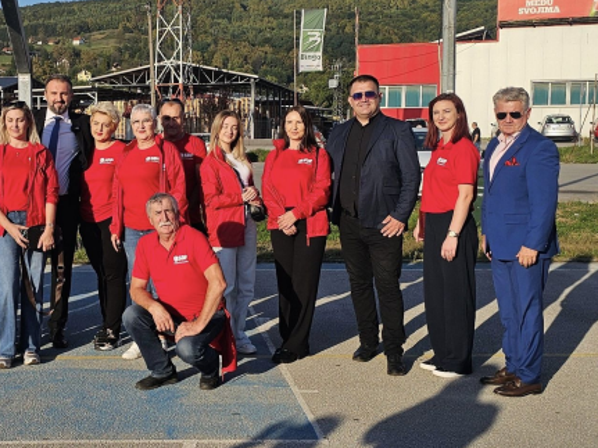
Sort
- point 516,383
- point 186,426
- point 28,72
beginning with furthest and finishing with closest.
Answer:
point 28,72, point 516,383, point 186,426

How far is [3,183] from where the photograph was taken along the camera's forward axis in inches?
241

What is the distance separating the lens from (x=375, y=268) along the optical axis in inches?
263

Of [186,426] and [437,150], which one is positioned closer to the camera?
[186,426]

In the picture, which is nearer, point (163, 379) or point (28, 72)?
point (163, 379)

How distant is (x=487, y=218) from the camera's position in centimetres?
626

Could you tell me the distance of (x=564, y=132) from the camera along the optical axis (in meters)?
45.1

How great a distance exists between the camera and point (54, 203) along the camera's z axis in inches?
247

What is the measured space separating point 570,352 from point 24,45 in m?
8.46

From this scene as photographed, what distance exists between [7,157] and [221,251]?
64.6 inches

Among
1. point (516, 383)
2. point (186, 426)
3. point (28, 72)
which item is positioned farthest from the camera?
point (28, 72)

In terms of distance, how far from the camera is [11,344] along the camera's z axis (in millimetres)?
6264

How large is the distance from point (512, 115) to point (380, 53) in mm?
52272

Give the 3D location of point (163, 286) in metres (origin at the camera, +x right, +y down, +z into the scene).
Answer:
(-0.86, 0.40, 5.86)

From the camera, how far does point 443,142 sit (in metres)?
6.41

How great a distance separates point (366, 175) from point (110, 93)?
172 feet

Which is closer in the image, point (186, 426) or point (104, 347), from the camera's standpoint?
point (186, 426)

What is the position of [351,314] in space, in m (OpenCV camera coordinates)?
(0.45, 0.80, 8.51)

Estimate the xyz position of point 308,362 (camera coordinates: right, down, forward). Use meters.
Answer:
(0.06, 0.99, 6.78)

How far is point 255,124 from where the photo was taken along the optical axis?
5740 centimetres

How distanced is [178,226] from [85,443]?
1.55 metres

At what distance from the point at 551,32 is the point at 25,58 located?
45620mm

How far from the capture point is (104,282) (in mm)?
7008
